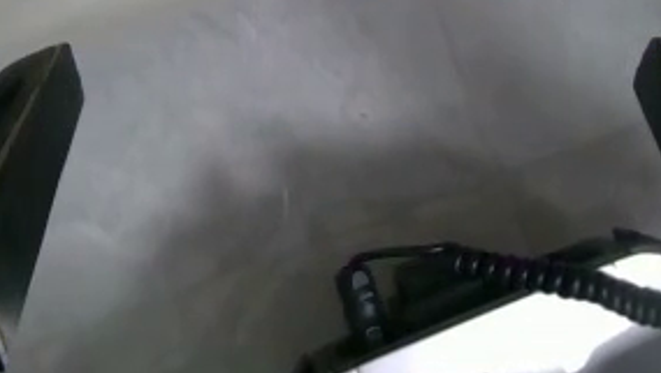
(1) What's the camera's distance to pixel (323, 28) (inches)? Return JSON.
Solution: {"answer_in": 27.2}
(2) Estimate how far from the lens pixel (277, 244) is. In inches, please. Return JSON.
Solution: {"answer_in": 27.3}
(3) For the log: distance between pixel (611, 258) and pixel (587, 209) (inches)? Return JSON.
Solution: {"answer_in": 9.9}
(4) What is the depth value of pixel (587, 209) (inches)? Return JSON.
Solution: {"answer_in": 28.4}
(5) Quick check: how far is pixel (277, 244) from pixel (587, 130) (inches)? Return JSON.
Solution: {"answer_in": 12.2}
